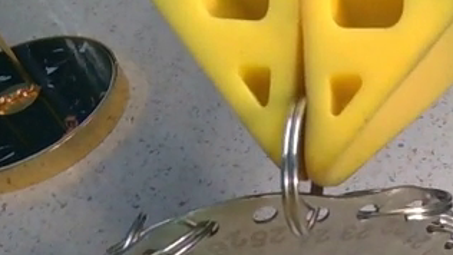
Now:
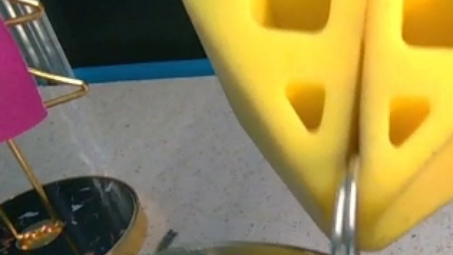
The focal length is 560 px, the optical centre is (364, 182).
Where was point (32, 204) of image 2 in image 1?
[3, 67]
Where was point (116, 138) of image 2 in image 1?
out of view
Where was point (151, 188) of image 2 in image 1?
[129, 48]
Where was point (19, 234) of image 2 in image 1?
out of view
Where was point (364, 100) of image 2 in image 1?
moved
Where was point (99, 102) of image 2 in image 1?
out of view
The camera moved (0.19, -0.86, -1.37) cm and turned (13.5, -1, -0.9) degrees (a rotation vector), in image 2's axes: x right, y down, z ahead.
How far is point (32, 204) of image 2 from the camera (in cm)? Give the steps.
Same point in image 1: (3, 67)
Lens distortion: too large to triangulate
Depth ≈ 46.7 cm
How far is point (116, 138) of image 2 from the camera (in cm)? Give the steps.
Same point in image 1: out of view, so can't triangulate
Depth ≈ 58.5 cm
